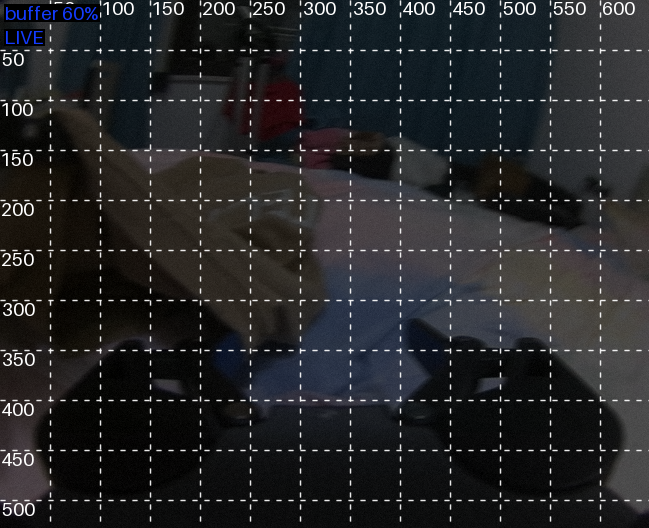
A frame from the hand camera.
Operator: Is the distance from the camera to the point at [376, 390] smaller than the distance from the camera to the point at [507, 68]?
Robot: yes
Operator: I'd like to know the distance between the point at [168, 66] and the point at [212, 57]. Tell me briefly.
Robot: About 0.27 meters, straight-line.
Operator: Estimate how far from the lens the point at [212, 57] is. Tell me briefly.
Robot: Estimated at 1.39 meters.
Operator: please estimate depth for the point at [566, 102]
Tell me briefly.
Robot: Estimated at 1.26 meters.
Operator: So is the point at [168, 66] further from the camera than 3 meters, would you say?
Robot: no
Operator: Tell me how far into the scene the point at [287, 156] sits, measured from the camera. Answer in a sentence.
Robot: The camera is 1.36 meters from the point at [287, 156].
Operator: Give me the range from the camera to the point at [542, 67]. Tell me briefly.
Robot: Close to 1.33 meters.
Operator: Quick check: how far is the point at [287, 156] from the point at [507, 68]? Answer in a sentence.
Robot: They're about 1.46 meters apart.
